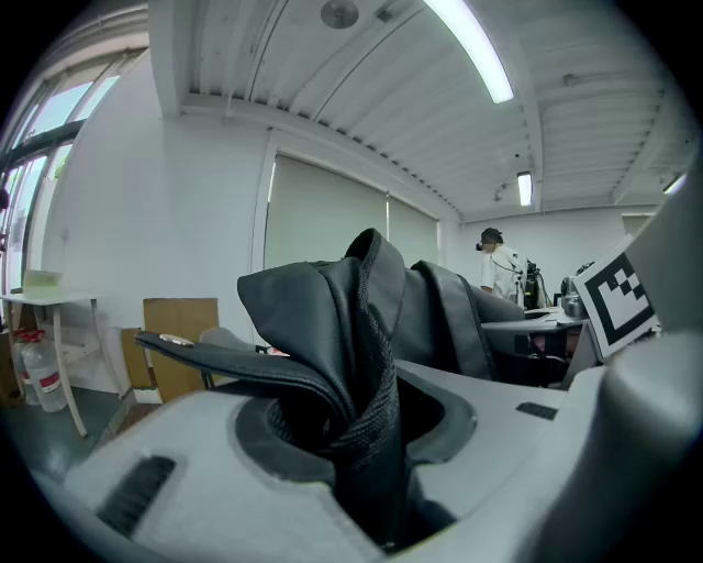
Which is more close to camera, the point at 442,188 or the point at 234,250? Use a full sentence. Looking at the point at 442,188 and the point at 234,250, what sits nearer the lens is the point at 234,250.
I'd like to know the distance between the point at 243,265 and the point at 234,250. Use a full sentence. distance from the point at 243,265 to the point at 234,250 is roughly 14 cm
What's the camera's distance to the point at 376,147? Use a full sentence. Measured from the camera, the point at 376,147 is 181 cm away.
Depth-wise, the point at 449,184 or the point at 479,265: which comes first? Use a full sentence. Between the point at 449,184 and the point at 479,265, the one closer to the camera is the point at 449,184.
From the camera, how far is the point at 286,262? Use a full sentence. Looking through the camera, the point at 286,262 is about 160 cm away.
